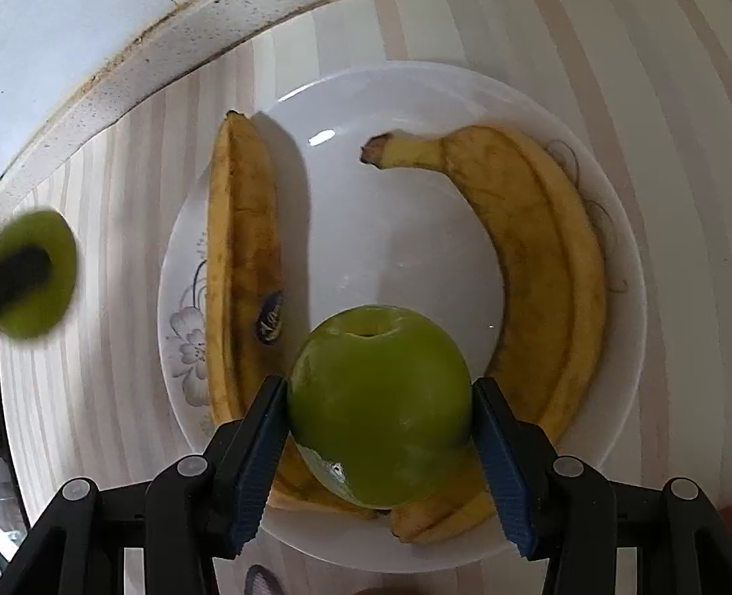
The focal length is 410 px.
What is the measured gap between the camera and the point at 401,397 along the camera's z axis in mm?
100

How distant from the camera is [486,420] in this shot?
104 mm

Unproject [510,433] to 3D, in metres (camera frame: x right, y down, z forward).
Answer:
(0.036, 0.034, 0.095)

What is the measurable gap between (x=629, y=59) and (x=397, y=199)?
0.132 meters

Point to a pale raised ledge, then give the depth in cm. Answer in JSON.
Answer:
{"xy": [247, 3], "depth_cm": 19.6}

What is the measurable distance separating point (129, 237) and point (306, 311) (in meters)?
0.160

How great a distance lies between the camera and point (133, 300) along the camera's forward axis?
9.73 inches

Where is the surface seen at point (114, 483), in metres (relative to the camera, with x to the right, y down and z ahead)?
(-0.196, 0.146, 0.255)

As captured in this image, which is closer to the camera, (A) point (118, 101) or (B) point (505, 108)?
(B) point (505, 108)

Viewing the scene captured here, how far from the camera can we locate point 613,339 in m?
0.120

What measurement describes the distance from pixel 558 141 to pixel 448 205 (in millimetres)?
53

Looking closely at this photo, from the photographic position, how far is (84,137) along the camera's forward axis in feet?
0.931

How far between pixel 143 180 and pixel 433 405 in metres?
0.254

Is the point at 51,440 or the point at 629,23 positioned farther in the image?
the point at 51,440

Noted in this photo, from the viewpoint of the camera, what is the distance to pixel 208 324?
0.163 meters

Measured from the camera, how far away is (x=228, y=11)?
0.198 meters

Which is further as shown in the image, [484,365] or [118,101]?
[118,101]

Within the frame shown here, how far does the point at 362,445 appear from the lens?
0.101 m
